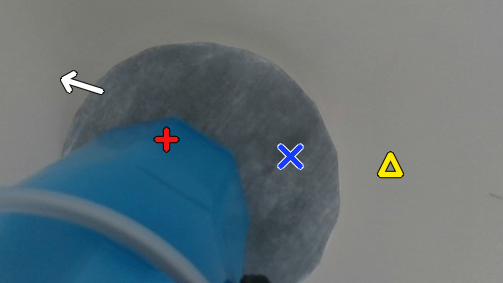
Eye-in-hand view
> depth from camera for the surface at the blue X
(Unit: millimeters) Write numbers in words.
One hundred sixty-three millimetres
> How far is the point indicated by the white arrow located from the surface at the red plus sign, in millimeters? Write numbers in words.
Forty-two millimetres
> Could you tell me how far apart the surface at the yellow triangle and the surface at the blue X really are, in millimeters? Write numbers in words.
Thirty millimetres
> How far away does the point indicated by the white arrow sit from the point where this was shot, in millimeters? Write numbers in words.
One hundred seventy-seven millimetres
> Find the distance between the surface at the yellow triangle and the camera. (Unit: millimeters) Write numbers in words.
One hundred seventy millimetres
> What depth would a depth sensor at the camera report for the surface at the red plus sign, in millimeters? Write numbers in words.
One hundred sixty-six millimetres
